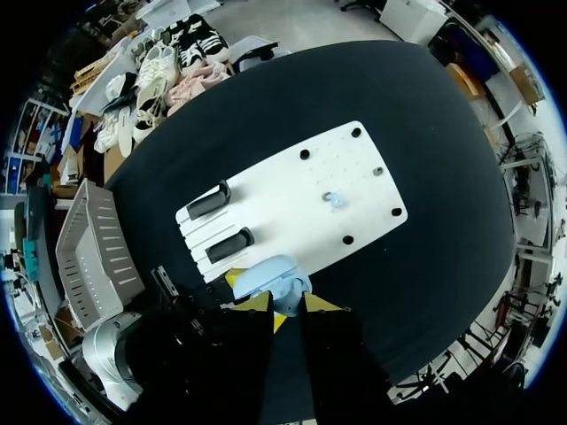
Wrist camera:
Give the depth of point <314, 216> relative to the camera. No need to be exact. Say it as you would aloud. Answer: Twenty-three centimetres.
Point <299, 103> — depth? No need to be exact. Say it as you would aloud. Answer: Twenty-three centimetres.
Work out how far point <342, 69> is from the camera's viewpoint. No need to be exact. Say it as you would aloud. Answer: Twenty-three centimetres.
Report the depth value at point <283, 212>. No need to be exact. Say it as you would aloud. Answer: Twenty-three centimetres.
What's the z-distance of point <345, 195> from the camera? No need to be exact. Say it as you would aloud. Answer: Twenty-three centimetres.
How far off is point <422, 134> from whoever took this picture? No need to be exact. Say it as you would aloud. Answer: Twenty-three centimetres.
